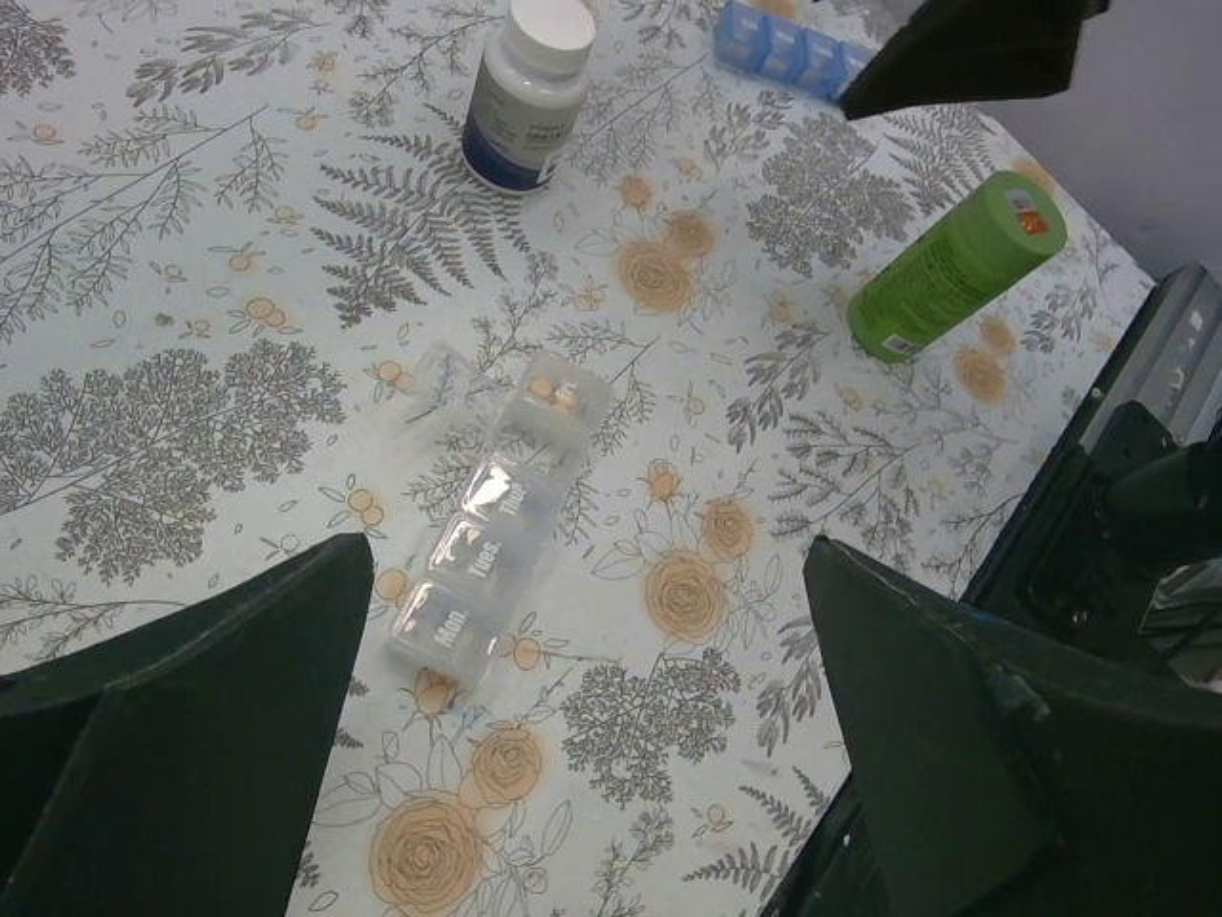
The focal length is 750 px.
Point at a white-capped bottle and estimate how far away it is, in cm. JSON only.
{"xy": [531, 85], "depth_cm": 32.7}
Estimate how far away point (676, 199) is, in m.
0.426
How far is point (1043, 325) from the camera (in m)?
0.501
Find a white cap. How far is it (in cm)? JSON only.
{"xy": [548, 33], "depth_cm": 31.5}
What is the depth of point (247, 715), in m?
0.098
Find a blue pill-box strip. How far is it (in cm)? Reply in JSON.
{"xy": [757, 42], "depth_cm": 47.8}
